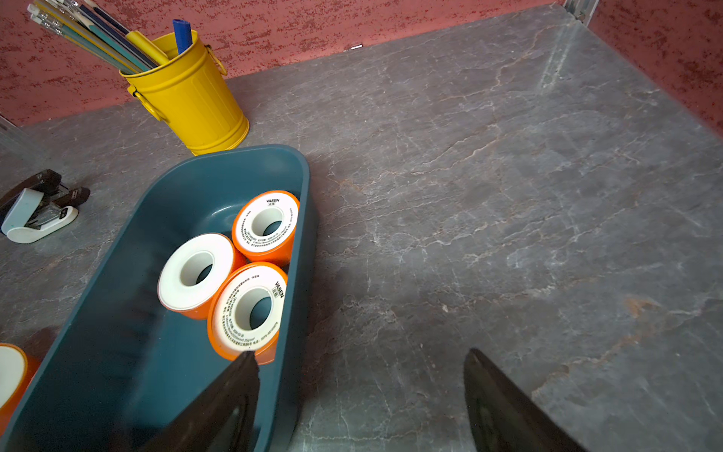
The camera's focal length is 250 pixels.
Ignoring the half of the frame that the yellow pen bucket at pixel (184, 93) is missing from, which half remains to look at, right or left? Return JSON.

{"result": "left"}

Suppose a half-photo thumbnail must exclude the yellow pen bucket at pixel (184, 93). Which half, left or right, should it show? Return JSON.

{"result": "right"}

